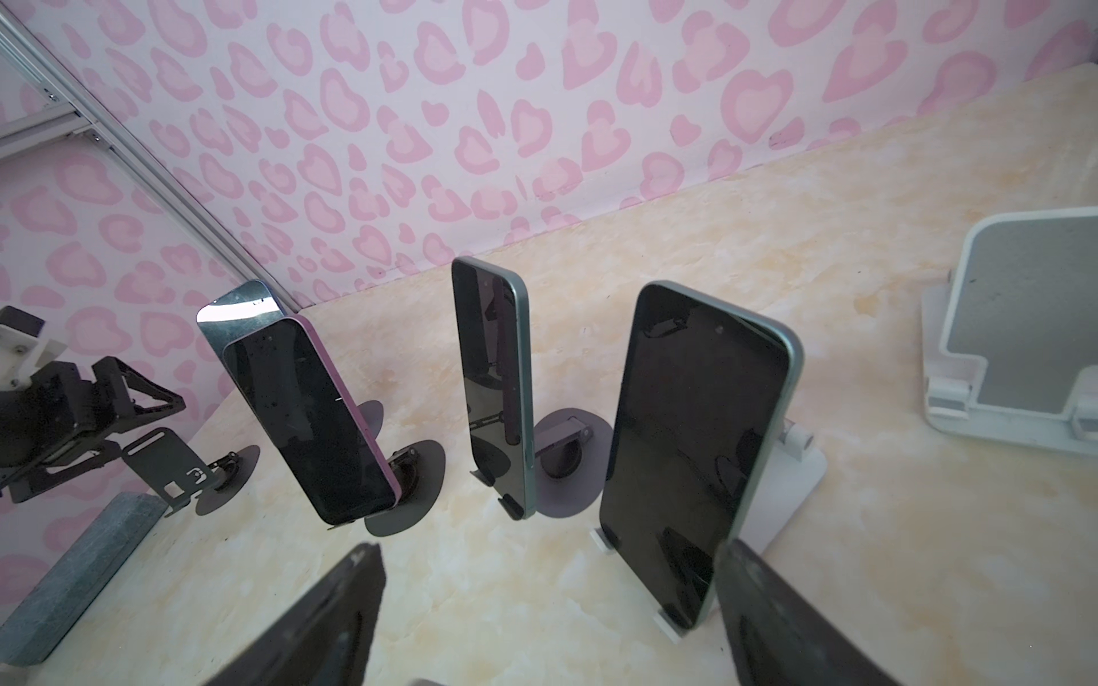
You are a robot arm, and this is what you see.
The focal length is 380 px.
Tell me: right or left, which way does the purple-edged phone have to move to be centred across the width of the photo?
right
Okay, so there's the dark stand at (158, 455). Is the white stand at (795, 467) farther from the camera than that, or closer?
closer
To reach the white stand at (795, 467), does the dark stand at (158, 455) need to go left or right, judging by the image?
right
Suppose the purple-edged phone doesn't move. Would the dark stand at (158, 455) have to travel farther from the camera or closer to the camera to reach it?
closer
